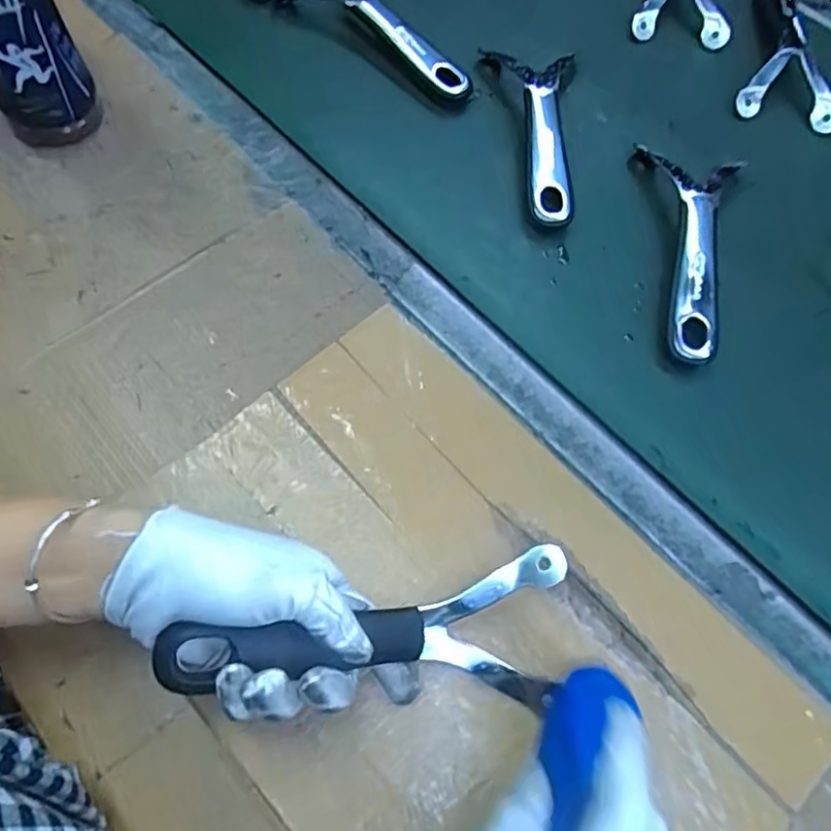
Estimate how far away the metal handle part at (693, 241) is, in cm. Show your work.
Endpoints: (722, 165), (692, 365)
Actual size: about 14.8 cm
Size in pixels = sqrt((722 - 692)^2 + (365 - 165)^2) = 202 px
Focal length: about 640 px
Distance from the camera = focal length * actual size / size in pixels = 640 * 14.8 / 202 = 46.9 cm
